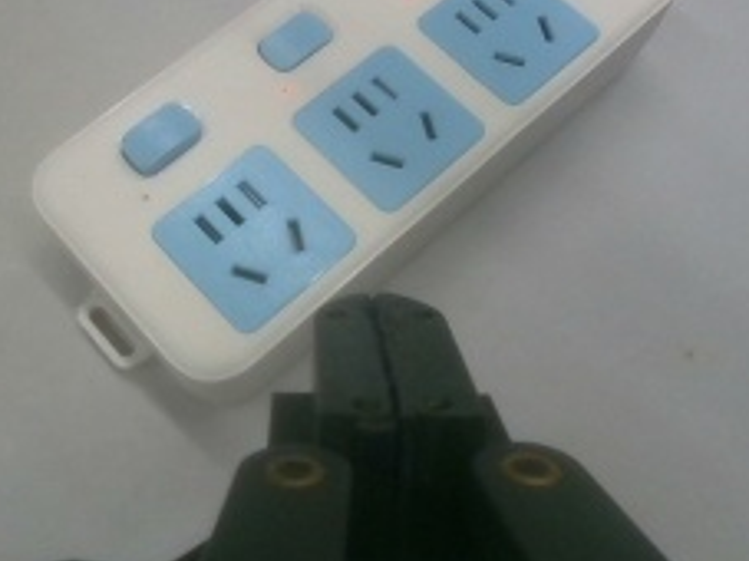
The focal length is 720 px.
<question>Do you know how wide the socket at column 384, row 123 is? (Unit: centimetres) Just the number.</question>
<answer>3.3</answer>
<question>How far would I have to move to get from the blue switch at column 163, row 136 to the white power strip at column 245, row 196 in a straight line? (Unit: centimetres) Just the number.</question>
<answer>2.4</answer>
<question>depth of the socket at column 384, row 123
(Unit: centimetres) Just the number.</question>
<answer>16.9</answer>
